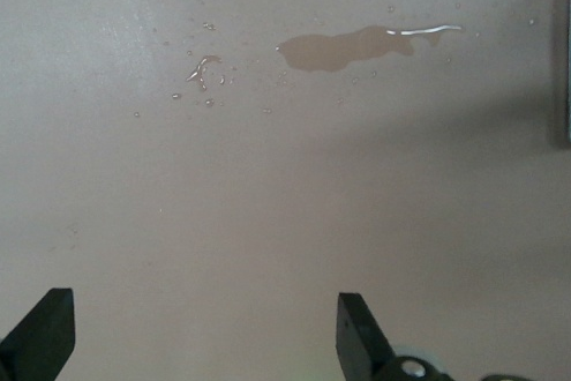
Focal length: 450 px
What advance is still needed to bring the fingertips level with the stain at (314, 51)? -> Around 40.2 centimeters to go.
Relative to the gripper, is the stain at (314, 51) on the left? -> Nope
